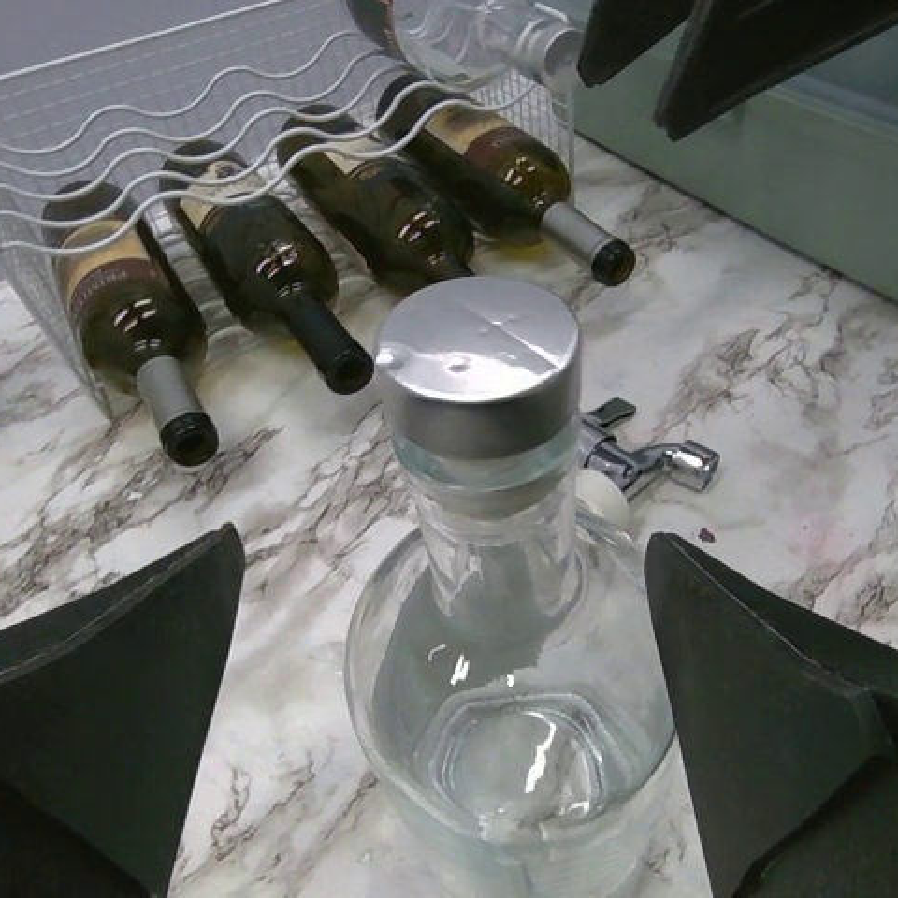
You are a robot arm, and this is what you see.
Prompt: The wine bottle at pixel column 268, row 262 - right of the hand or not?
Options: Yes | No
Response: No

Prompt: How much distance separates the camera from the silver cap at pixel column 479, row 354?
Options: 11.1 centimeters | 35.6 centimeters | 24.1 centimeters | 16.4 centimeters
Response: 11.1 centimeters

Prompt: How far is the wine bottle at pixel column 268, row 262 beyond where the jaws currently end, along the gripper axis?
Options: 30.4 centimeters | 65.1 centimeters
Response: 30.4 centimeters

